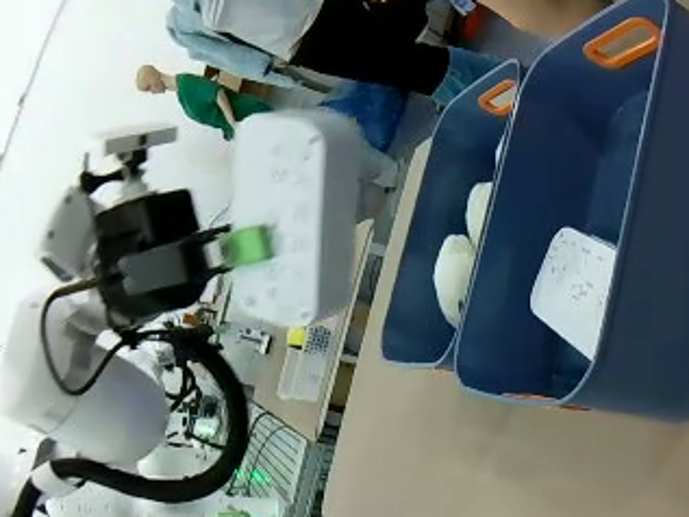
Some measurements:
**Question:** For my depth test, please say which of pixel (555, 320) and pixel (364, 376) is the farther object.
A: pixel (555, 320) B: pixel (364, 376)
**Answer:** B: pixel (364, 376)

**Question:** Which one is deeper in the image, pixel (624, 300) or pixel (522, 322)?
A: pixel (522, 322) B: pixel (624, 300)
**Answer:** A: pixel (522, 322)

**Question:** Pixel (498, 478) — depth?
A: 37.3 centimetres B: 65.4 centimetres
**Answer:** B: 65.4 centimetres

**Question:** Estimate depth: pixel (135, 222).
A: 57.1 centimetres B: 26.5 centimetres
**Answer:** A: 57.1 centimetres

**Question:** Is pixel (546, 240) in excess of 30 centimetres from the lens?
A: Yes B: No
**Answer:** A: Yes

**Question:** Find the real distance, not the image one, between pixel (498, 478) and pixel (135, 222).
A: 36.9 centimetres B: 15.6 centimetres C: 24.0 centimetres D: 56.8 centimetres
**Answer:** A: 36.9 centimetres

